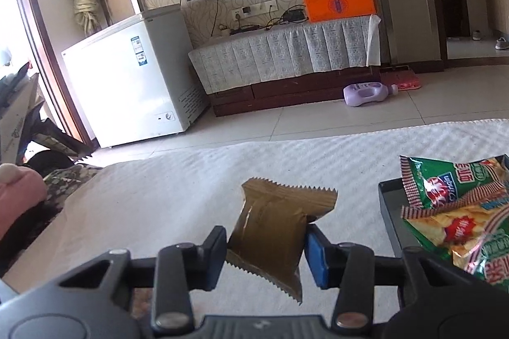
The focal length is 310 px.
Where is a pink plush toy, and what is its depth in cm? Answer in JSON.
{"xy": [21, 189], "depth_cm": 50.9}
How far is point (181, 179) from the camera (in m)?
0.528
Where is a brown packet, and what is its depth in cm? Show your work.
Location: (266, 243)
Edge pixels: (260, 276), (291, 186)
Size in the image = sqrt((291 - 260)^2 + (276 - 186)^2) = 95 px
True size ≈ 4.4 cm
Depth = focal length * true size / size in the image = 310 * 4.4 / 95 = 14.4 cm
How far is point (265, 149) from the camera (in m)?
0.538
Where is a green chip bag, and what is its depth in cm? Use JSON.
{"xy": [431, 184], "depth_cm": 25.8}
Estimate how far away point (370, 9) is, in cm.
152.6
